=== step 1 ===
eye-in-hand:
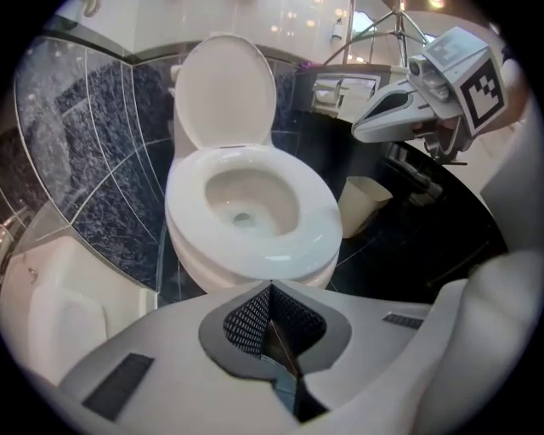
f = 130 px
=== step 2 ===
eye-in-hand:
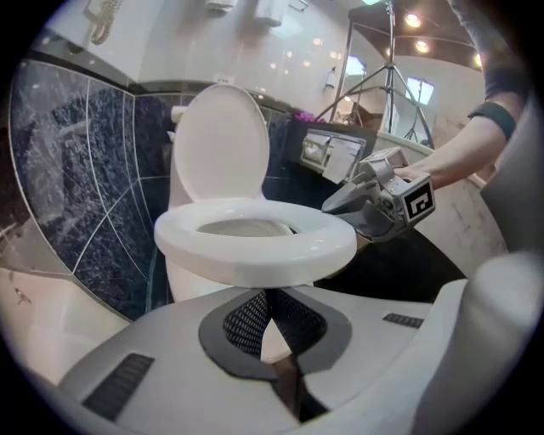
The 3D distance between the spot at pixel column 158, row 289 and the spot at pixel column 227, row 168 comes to 0.692 m.
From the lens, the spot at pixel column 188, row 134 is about 0.348 m away.
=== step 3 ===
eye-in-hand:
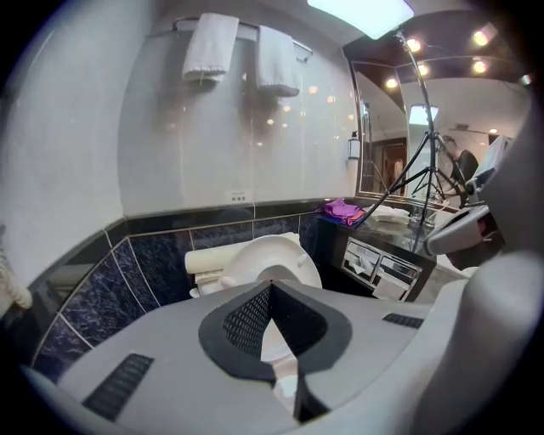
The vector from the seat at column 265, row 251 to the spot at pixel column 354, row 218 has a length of 0.474 m.
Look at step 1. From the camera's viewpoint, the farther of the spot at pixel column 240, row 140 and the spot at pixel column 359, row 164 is the spot at pixel column 359, row 164.
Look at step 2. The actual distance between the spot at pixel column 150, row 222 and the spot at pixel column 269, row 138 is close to 0.895 m.
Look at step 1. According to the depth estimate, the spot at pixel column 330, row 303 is 0.065 m from the camera.
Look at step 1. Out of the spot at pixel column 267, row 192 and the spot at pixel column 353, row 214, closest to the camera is the spot at pixel column 267, row 192.
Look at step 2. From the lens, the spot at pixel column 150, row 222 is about 0.631 m away.
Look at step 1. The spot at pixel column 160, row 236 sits 0.564 m from the camera.
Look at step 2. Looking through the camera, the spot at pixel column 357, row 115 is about 0.720 m away.
